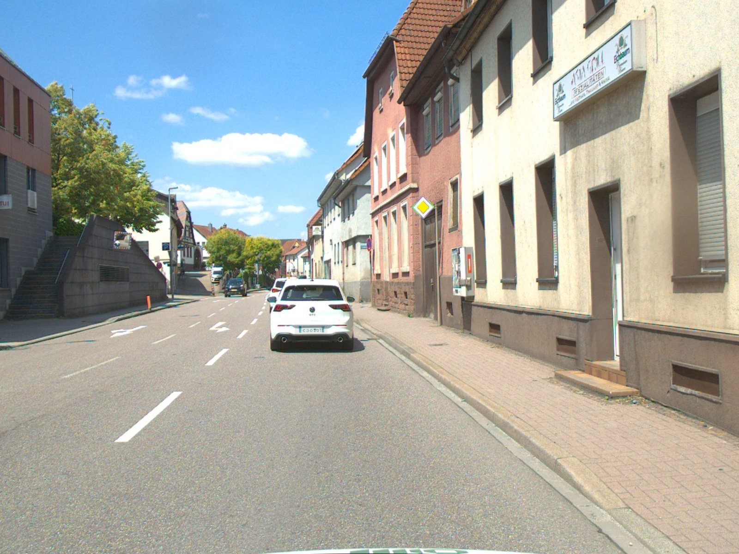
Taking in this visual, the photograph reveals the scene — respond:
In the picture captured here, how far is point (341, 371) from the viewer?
12.1m

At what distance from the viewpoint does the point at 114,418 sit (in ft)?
26.8

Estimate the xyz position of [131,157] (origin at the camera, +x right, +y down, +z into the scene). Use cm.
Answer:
(-1720, -825, 5390)

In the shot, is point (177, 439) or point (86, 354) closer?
point (177, 439)

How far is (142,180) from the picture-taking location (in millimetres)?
52944

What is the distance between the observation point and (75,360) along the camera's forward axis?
14765 mm

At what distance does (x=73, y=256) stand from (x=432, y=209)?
55.8 feet

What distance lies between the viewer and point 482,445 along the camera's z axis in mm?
6929

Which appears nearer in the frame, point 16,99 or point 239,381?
point 239,381

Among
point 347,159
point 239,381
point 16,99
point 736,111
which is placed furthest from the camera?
point 347,159

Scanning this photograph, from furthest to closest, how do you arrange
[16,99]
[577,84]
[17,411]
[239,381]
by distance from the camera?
1. [16,99]
2. [239,381]
3. [577,84]
4. [17,411]

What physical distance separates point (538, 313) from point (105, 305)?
91.0 ft

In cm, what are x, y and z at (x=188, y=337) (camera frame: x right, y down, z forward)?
(-477, 153, 1973)

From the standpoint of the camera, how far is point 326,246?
58.8 meters

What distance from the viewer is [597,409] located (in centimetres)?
772

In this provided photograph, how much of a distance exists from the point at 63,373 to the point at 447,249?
1021 cm

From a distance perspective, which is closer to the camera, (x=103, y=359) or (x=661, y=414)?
(x=661, y=414)

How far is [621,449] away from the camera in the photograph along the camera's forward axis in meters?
6.41

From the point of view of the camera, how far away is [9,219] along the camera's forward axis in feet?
92.8

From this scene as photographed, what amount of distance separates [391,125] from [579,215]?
18994 millimetres

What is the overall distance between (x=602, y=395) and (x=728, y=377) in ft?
6.78

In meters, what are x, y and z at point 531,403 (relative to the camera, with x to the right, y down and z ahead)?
(1.79, 1.33, 8.21)

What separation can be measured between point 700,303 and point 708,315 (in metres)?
0.17
